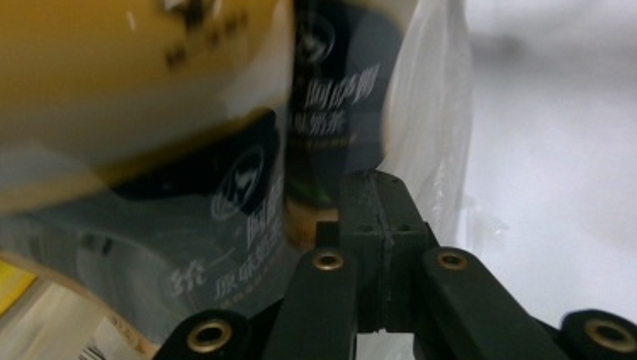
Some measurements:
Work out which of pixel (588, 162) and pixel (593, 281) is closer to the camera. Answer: Pixel (593, 281).
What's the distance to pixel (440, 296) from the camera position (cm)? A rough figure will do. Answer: 6 cm.
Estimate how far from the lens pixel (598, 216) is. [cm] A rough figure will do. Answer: 18 cm.
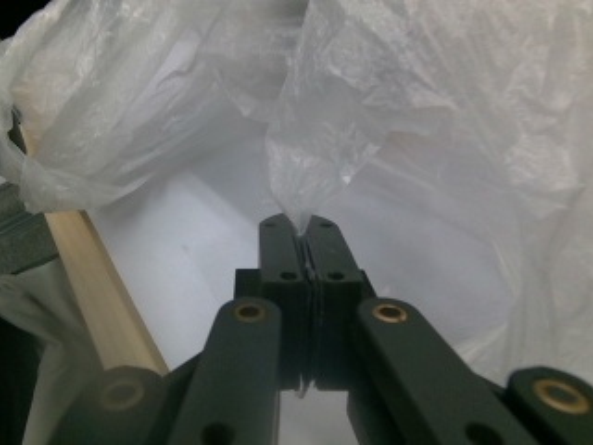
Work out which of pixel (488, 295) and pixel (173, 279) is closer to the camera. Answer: Pixel (488, 295).
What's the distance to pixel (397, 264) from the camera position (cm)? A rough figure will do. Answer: 21 cm.
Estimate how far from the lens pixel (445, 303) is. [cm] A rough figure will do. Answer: 19 cm.
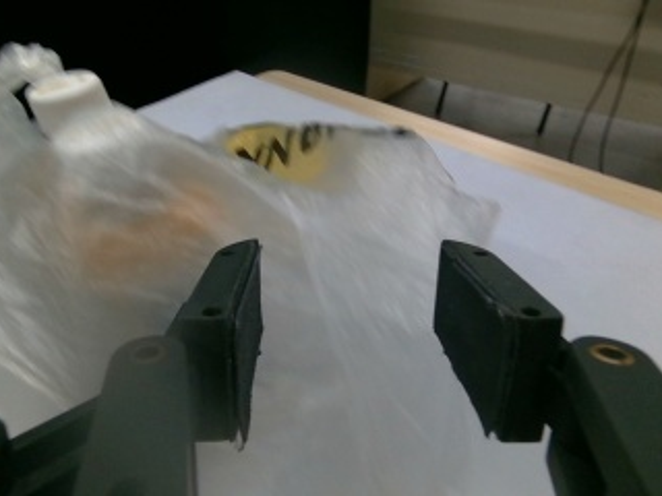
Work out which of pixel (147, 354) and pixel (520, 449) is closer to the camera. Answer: Pixel (147, 354).
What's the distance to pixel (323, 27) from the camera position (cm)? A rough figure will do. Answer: 147 cm.
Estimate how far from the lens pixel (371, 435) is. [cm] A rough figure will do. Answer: 24 cm.
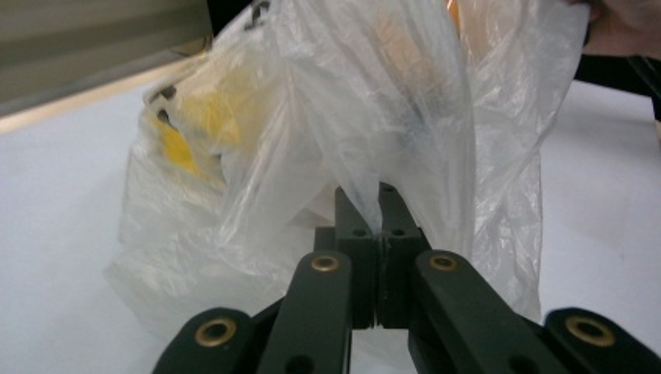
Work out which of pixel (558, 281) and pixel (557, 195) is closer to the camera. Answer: Pixel (558, 281).
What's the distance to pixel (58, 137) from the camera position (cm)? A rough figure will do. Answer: 29 cm.
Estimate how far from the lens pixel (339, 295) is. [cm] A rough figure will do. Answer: 6 cm.
